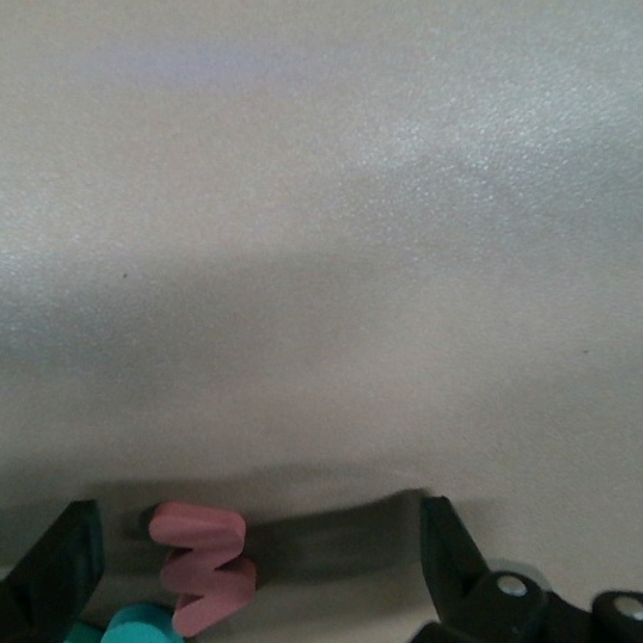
| the salmon-red letter seen at 204,566 side relative to gripper (left/right) | left |
